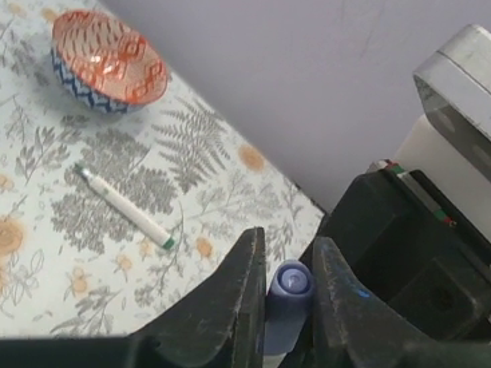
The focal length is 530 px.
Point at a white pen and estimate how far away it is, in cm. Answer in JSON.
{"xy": [98, 185], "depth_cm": 46.2}
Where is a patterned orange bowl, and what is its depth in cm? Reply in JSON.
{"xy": [107, 64], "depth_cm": 54.8}
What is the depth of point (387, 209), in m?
0.179
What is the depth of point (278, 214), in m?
0.619
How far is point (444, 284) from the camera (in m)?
0.166
